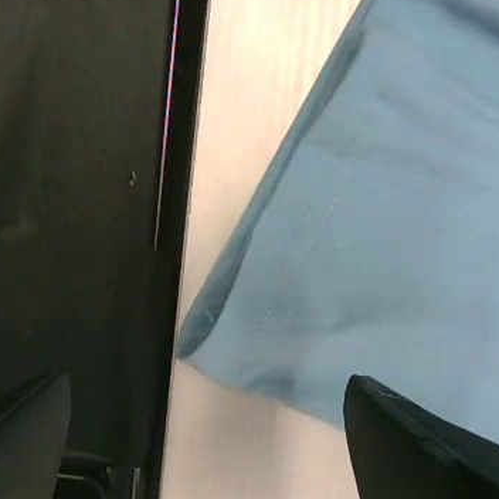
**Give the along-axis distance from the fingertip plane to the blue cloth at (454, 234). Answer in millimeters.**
65

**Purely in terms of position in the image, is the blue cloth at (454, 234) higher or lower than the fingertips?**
higher

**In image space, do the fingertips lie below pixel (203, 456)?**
no

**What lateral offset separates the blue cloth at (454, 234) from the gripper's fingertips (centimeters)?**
9 right

